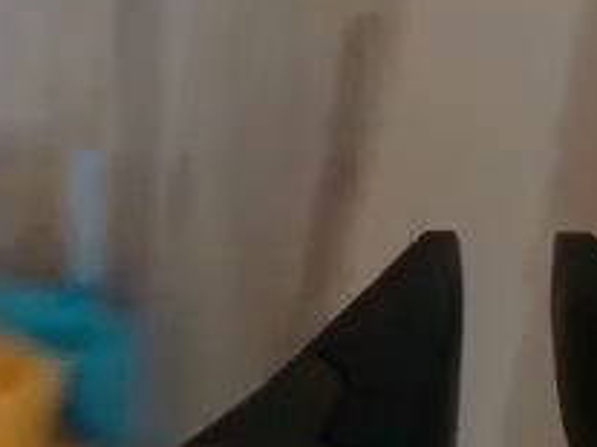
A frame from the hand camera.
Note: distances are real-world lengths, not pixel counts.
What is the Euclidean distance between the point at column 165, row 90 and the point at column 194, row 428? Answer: 8.7 cm.
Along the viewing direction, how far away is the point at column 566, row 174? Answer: 20.8 cm.
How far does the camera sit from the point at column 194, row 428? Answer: 25.3 cm.
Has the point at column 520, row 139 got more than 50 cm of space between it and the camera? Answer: No.
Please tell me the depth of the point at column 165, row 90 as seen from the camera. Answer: 24.1 cm.
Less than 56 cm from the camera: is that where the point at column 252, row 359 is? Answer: Yes.
